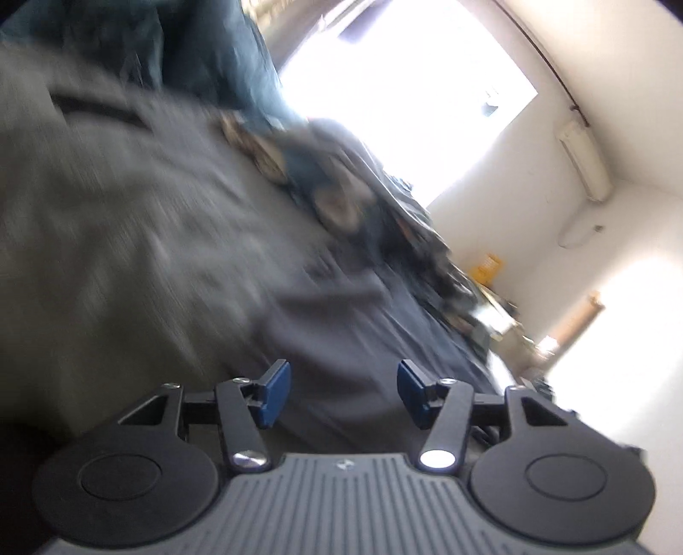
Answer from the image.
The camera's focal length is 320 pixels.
depth of the spot at pixel (596, 185)
Options: 3.68 meters | 2.11 meters

2.11 meters

Range to the spot at pixel (90, 253)?
Options: 0.45 meters | 0.14 meters | 0.08 meters | 0.25 meters

0.14 meters

Along the viewing direction, how far away is the spot at pixel (257, 243)?
Options: 0.19 meters | 0.30 meters

0.30 meters

From the camera's point of view, which is nearer: the spot at pixel (261, 313) or the spot at pixel (327, 67)?
Options: the spot at pixel (261, 313) | the spot at pixel (327, 67)

the spot at pixel (261, 313)

i need the depth for the spot at pixel (530, 302)
Options: 0.53 meters | 1.13 meters | 2.40 meters

2.40 meters

Distance between the spot at pixel (530, 302) and the spot at pixel (90, 253) please
Options: 2.88 meters | 0.89 meters | 0.50 meters | 1.60 meters

2.88 meters

